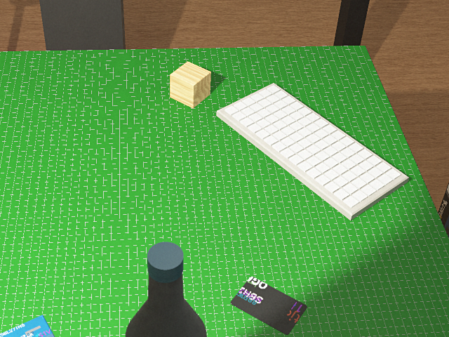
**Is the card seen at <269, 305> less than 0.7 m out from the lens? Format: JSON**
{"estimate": false}

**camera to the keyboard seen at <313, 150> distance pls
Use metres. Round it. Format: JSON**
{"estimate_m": 1.1}

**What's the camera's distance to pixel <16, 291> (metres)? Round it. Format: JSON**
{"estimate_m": 0.9}

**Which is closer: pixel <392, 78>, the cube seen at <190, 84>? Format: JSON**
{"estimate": "cube seen at <190, 84>"}

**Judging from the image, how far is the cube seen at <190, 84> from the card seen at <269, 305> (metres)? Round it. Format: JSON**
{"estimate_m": 0.4}

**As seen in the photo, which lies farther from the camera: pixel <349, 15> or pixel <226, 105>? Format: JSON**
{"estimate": "pixel <349, 15>"}

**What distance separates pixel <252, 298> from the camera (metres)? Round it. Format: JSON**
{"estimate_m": 0.9}

